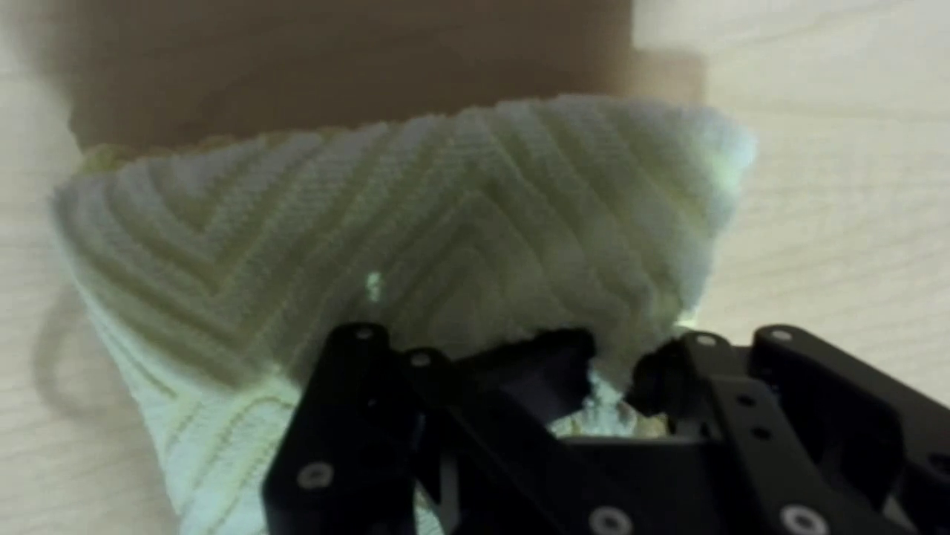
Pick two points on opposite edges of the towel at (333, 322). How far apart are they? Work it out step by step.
Real size ≈ 14.9 cm
Opposite edges: (107, 348), (703, 282)
Size in the image = √((703 − 107)² + (348 − 282)²) = 600 px
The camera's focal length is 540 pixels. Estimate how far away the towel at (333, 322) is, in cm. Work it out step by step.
Depth = focal length × real size / size in the image = 540 × 14.9 / 600 = 13.4 cm
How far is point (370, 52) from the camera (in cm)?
14.7
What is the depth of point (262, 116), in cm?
14.9
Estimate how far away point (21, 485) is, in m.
0.172
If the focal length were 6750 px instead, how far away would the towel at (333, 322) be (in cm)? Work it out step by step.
Depth = focal length × real size / size in the image = 6750 × 14.9 / 600 = 167.6 cm
